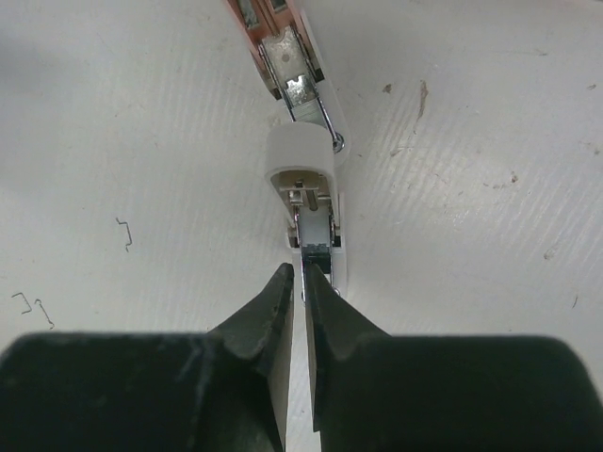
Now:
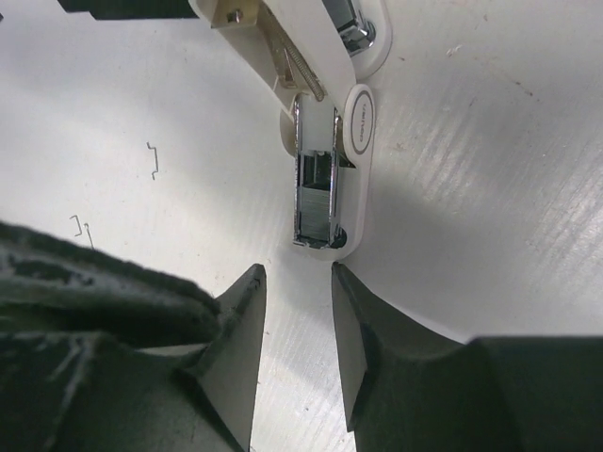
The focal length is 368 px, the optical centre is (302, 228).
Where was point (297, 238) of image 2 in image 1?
moved
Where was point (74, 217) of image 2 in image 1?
[19, 294]
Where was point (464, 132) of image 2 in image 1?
[406, 205]
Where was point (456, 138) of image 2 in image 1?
[401, 209]
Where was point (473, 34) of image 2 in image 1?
[407, 142]
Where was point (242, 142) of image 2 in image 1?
[225, 216]
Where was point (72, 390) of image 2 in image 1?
on the gripper
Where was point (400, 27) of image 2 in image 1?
[357, 133]
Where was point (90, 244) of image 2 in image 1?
[46, 319]
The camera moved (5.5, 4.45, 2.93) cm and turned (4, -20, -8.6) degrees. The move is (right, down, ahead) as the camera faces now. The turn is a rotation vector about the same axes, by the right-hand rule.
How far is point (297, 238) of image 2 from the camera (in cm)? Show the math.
In image 1: it moved, so can't triangulate
Estimated depth ≈ 13.8 cm
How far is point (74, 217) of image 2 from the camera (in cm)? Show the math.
In image 1: (19, 294)
Lens distortion: small
Without the rotation = (19, 294) rotated by (-4, 20, 8.6) degrees = (177, 280)
Shift in x = 177 − 74 = 103 px
Pixels from centre = 177 − 302 = -125 px
Depth = (focal length × move right − pixels from centre × move ahead) / shift = (368 × 5.5 − (-125) × 2.93) / 103 = (2024 − (-366.25)) / 103 = 2390.25 / 103 = 23.2 cm
